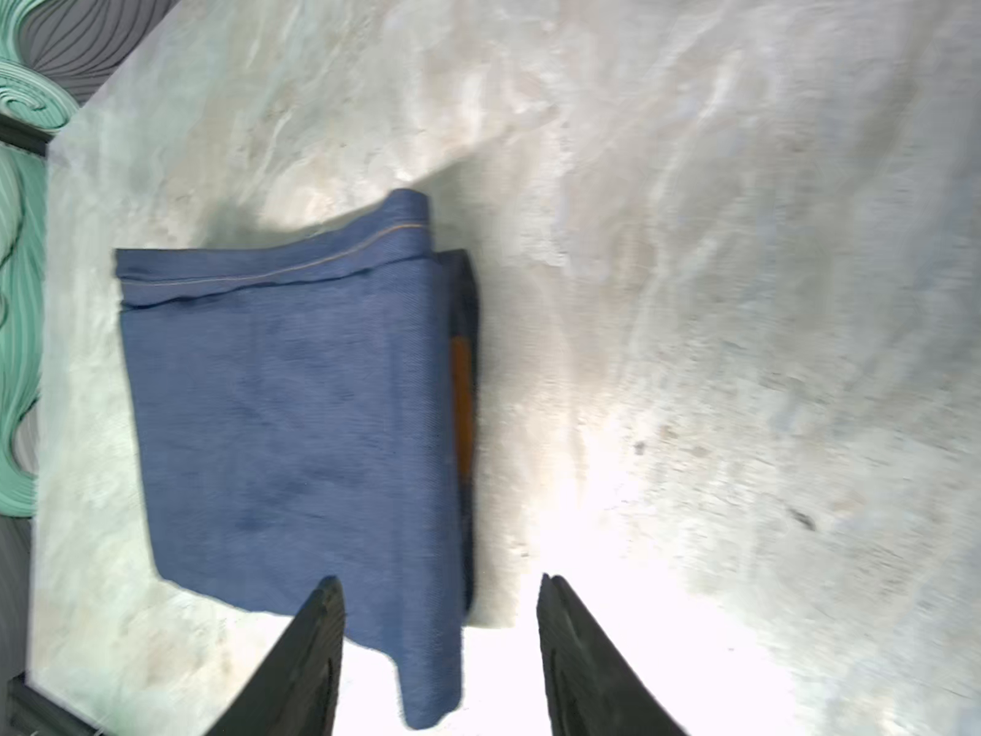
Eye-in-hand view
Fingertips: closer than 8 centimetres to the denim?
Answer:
no
